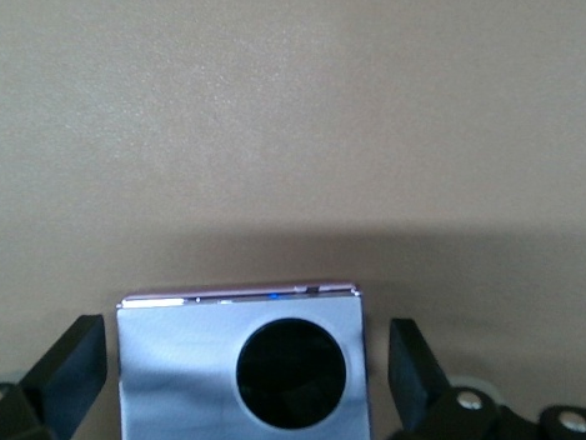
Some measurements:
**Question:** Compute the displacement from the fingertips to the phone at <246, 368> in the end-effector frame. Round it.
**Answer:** 0 centimeters left, then 0 centimeters down, then 2 centimeters back

